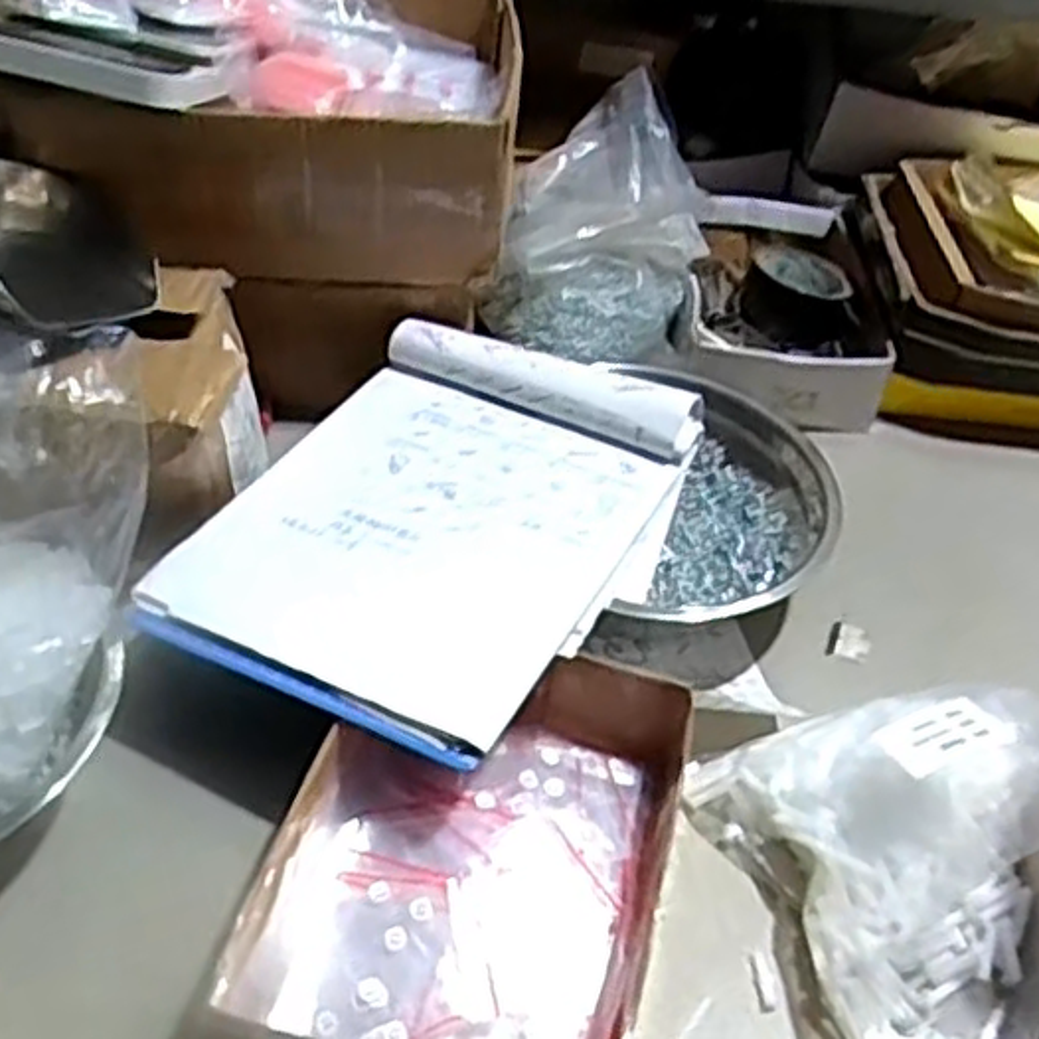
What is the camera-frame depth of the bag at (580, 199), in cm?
96.2
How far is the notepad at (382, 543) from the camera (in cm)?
71.0
